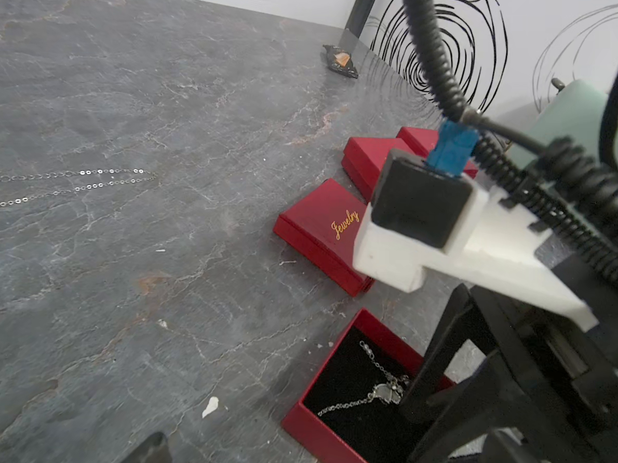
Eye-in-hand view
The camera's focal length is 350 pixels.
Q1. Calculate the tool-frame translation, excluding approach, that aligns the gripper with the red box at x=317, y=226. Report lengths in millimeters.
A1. left by 7; down by 28

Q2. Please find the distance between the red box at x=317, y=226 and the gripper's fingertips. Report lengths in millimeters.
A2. 202

